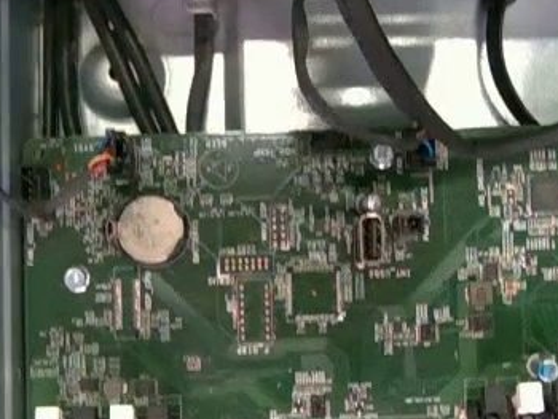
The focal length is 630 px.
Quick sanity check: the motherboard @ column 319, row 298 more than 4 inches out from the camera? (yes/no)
yes

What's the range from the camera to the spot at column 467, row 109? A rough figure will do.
8 inches

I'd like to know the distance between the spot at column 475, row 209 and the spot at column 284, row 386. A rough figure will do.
3 inches

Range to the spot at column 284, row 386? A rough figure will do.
7 inches

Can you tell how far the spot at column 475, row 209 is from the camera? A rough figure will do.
8 inches

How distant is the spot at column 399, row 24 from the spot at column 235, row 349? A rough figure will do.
5 inches

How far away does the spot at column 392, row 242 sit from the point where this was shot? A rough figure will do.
8 inches

